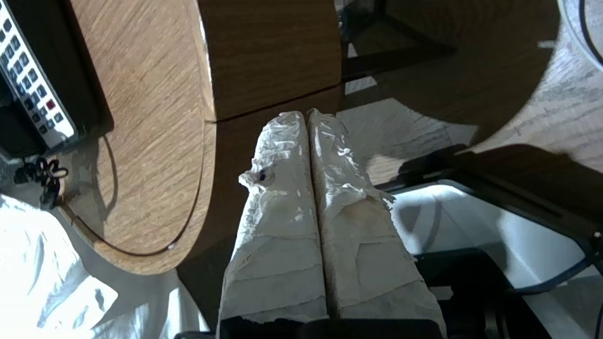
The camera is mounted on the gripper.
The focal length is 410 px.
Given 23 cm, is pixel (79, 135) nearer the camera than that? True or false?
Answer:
false
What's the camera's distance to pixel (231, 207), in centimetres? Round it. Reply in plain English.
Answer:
I'd estimate 31 cm.
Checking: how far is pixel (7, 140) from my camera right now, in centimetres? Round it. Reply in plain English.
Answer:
About 36 cm from the camera.
